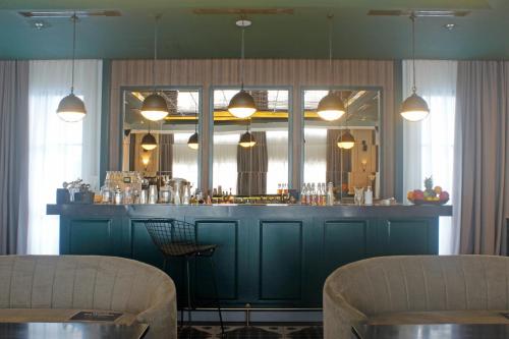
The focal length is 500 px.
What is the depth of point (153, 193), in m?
5.328
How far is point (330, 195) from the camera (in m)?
5.359
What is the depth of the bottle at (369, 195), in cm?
539.5
